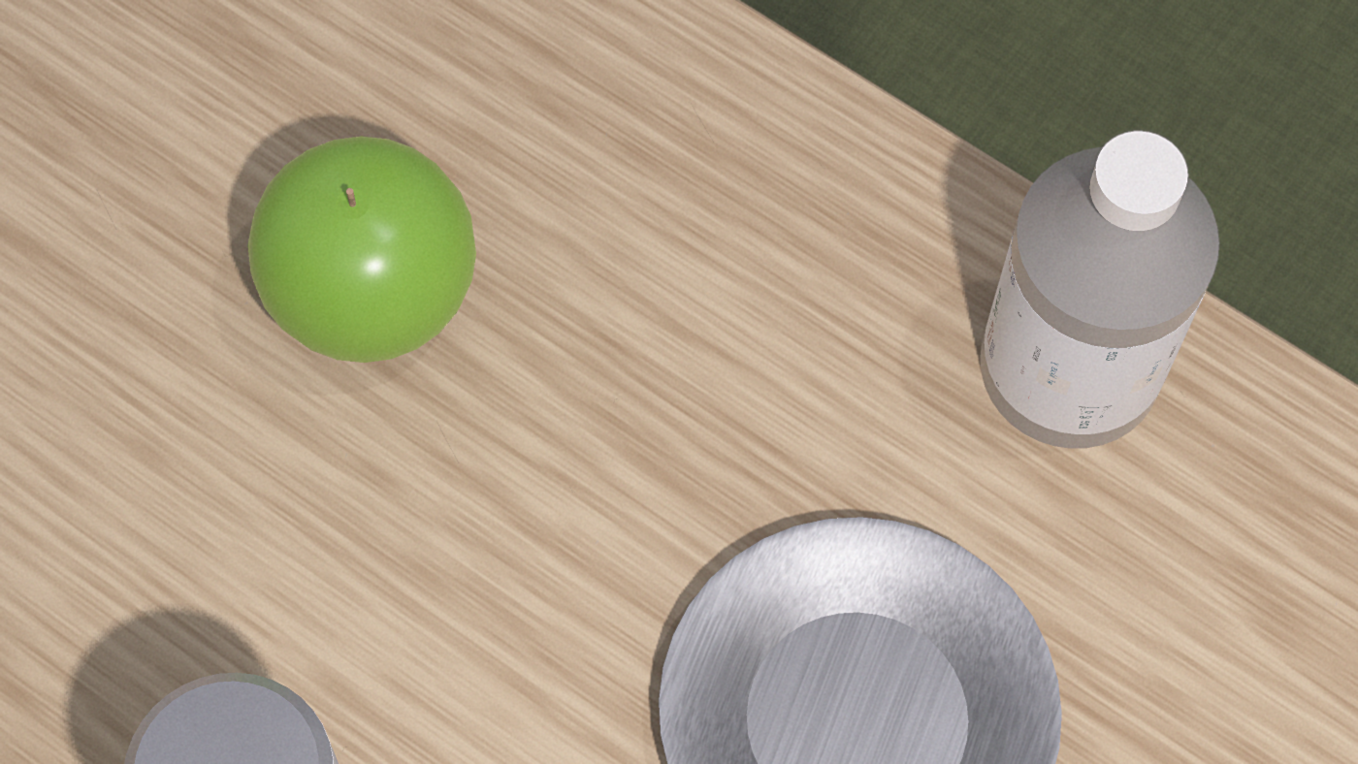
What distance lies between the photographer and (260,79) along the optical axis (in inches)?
43.29

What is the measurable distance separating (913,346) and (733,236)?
0.270 feet

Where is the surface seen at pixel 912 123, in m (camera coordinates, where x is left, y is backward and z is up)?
(-0.092, -1.096, 0.102)

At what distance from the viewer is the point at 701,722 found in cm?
98.9

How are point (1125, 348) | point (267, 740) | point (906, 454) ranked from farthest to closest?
point (906, 454) → point (1125, 348) → point (267, 740)

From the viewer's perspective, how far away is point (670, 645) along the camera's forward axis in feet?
3.261

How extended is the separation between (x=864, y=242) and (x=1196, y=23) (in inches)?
46.27

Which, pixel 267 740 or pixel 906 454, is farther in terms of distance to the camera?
pixel 906 454

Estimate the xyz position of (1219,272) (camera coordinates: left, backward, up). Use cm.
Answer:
(-40.8, -209.8, 8.2)

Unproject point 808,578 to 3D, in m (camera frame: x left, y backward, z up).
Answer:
(-0.047, -1.012, -0.071)

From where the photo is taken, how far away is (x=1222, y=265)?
210.0 centimetres

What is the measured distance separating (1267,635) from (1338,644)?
26mm

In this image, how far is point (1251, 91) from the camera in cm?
215.7

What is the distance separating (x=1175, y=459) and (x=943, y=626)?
0.114m

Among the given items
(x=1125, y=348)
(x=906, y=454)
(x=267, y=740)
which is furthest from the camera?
(x=906, y=454)

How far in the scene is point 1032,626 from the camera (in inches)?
39.29

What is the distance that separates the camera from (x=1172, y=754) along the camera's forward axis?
100.0cm

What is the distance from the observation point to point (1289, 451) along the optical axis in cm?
104.5

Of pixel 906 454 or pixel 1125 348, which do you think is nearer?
pixel 1125 348

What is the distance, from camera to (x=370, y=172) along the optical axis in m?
1.001

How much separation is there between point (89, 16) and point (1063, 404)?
41.8cm

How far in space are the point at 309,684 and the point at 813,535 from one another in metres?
0.190
